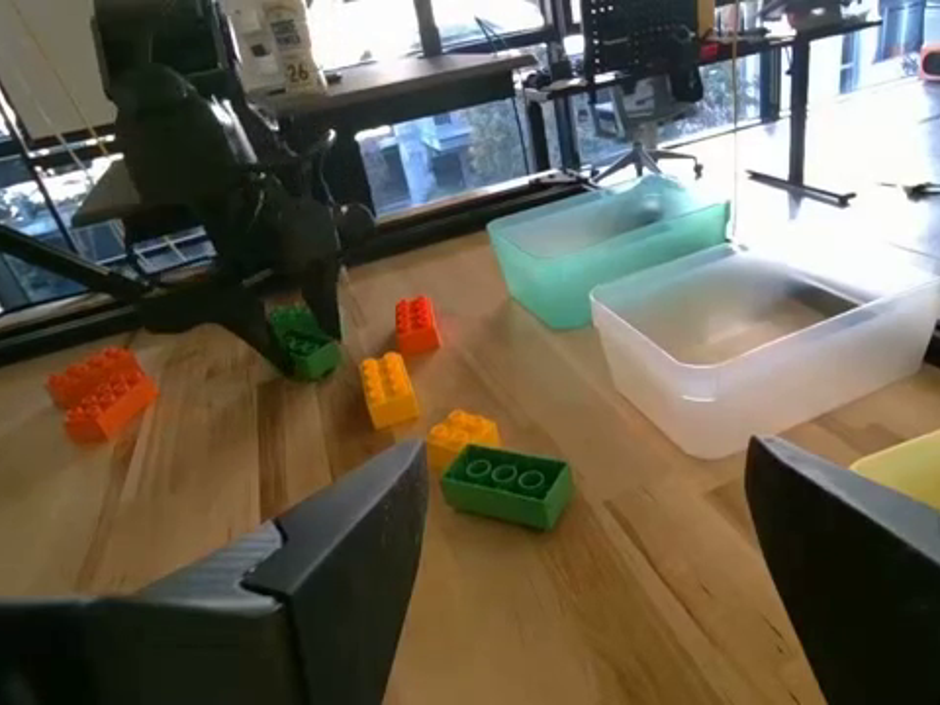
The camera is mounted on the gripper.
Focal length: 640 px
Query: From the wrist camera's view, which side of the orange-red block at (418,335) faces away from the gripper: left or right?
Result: left
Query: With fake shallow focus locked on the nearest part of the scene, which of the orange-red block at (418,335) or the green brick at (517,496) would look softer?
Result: the orange-red block
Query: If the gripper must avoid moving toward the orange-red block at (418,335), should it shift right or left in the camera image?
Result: right
